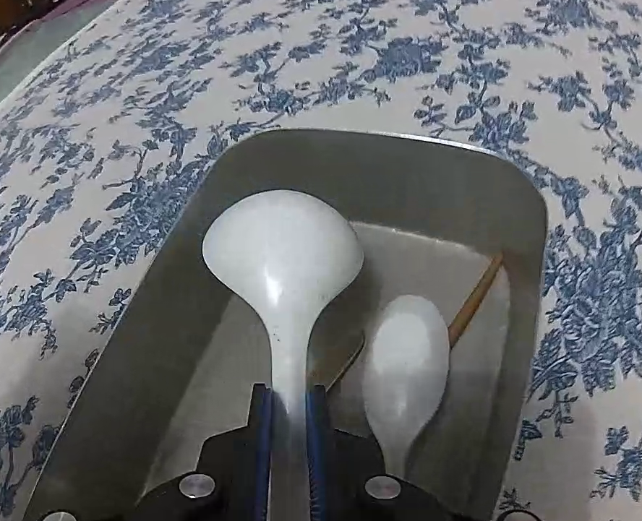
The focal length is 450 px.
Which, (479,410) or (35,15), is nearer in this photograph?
(479,410)

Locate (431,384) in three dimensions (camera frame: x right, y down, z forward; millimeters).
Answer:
(37, 40, 139)

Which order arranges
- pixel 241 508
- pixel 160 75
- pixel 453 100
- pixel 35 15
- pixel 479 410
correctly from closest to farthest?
pixel 241 508, pixel 479 410, pixel 453 100, pixel 160 75, pixel 35 15

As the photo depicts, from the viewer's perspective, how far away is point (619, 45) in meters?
0.275

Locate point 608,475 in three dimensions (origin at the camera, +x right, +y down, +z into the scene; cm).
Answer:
(10.6, 7.5, 12.3)

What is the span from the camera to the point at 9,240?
0.853ft

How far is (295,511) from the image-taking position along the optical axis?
99 mm

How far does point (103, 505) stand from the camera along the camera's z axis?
12.9cm

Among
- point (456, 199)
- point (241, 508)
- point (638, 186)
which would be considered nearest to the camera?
point (241, 508)

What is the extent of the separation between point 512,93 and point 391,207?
0.137 m

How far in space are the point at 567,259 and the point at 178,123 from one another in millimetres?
256

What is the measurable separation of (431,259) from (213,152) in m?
0.150

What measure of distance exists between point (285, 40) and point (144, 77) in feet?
0.416

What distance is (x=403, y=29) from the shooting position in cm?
31.6

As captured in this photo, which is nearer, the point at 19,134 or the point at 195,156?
the point at 195,156

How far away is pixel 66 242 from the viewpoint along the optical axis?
9.54 inches

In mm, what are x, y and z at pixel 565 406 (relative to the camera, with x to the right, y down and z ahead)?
(93, 52, 142)

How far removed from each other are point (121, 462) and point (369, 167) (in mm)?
148

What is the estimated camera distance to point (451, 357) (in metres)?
0.161

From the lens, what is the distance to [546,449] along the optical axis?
135mm

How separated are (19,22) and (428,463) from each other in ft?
6.051

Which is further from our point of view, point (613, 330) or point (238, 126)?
point (238, 126)

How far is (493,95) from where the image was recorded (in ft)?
0.820
